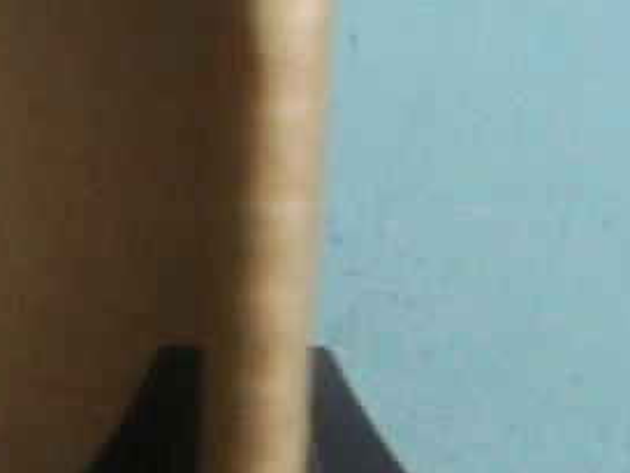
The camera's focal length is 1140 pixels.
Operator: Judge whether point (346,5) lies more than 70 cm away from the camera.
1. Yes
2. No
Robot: 2
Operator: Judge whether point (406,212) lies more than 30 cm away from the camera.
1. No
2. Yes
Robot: 2
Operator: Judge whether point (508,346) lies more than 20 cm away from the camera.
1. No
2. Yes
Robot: 2
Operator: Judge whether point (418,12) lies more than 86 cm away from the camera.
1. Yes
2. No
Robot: 2
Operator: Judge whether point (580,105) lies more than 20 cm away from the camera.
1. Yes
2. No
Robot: 1
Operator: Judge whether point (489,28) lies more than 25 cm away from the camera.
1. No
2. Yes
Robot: 2
